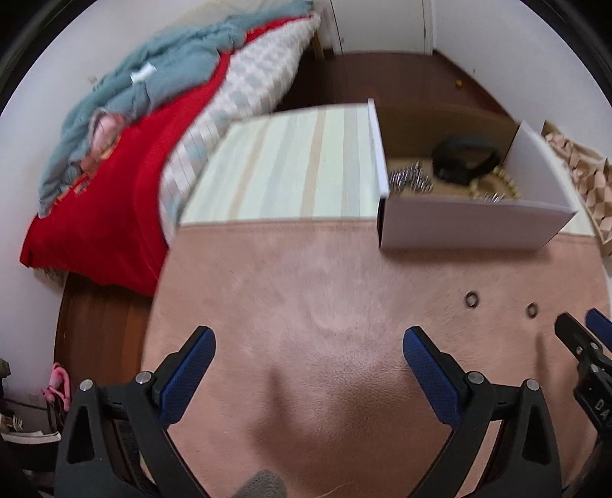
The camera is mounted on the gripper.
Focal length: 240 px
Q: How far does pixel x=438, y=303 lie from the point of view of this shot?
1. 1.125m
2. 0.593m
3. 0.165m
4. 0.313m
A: 3.
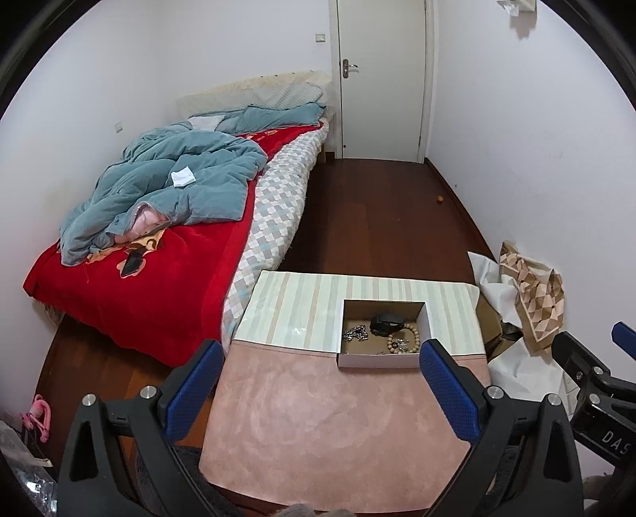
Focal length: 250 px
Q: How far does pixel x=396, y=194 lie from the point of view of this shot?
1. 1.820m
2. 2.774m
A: 1.
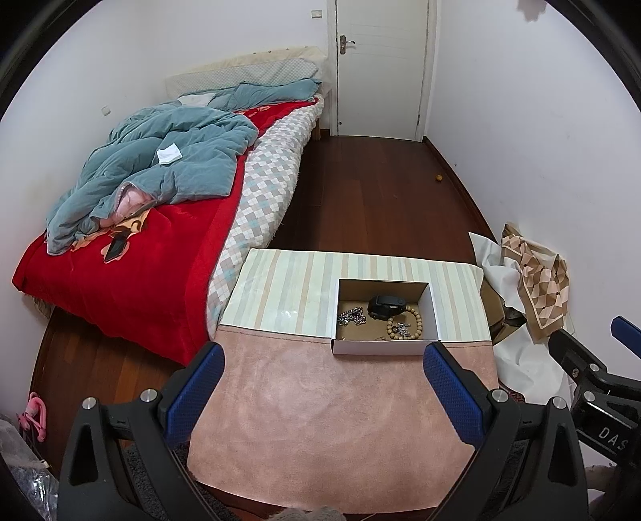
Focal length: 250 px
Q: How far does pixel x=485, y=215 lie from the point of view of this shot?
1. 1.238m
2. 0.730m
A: 1.
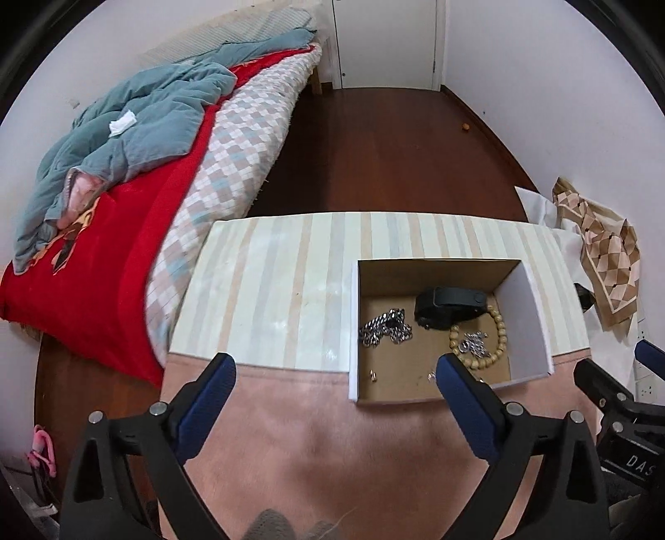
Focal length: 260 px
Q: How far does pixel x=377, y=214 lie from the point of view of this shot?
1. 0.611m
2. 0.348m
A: 2.
